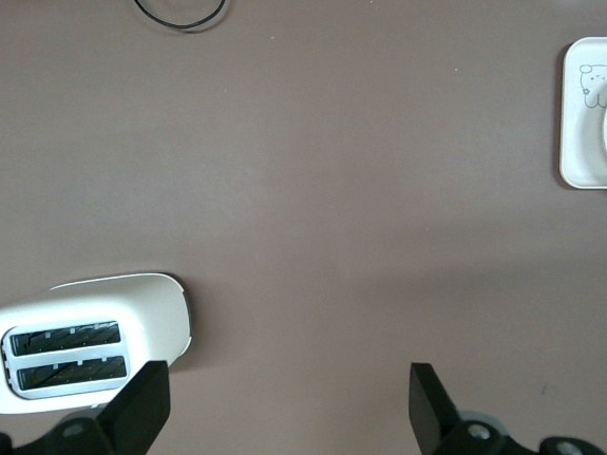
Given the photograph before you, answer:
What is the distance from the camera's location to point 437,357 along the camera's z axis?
624 millimetres

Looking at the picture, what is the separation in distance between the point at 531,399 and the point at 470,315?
0.17 meters

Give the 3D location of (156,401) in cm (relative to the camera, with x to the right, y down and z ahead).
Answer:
(-5.1, 6.0, 14.2)

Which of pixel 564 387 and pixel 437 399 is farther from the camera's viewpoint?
pixel 564 387

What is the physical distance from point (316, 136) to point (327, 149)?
25 millimetres

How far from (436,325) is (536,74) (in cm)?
40.7

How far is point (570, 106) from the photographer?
1.949 ft

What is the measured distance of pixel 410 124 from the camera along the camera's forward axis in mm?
607

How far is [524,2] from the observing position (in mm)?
594

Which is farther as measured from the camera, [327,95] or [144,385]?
[327,95]

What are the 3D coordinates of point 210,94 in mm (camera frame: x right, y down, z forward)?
(-138, -197, 612)

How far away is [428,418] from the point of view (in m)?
0.12

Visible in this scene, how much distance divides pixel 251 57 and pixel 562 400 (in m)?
0.71

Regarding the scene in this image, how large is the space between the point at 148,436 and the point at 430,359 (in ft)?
1.85

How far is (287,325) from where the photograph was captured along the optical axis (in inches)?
24.69

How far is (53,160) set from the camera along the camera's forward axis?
0.62 meters

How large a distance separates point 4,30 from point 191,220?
388 mm

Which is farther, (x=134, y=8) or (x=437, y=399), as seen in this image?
(x=134, y=8)

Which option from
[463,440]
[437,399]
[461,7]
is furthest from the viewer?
[461,7]

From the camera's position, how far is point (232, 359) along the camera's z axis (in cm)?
63.2

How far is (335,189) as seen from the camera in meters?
0.61

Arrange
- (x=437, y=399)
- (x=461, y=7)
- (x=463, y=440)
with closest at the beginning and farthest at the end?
(x=463, y=440) → (x=437, y=399) → (x=461, y=7)

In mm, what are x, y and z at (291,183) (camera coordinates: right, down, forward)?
(-17, -66, 616)
